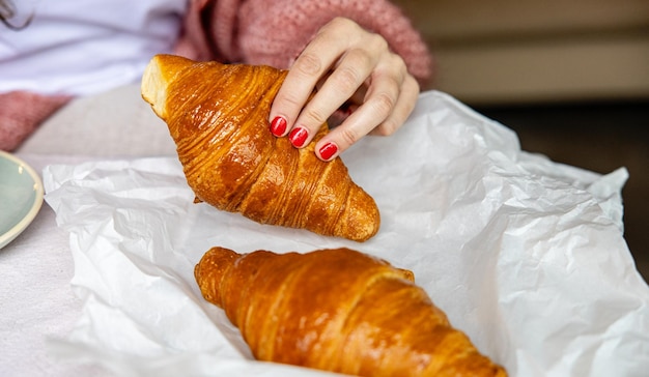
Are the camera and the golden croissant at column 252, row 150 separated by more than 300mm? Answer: Yes.
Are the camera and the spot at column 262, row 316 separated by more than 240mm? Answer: Yes.
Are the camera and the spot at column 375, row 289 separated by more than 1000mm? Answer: No.
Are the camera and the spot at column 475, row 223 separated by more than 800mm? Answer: No.
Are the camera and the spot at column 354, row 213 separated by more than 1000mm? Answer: No.
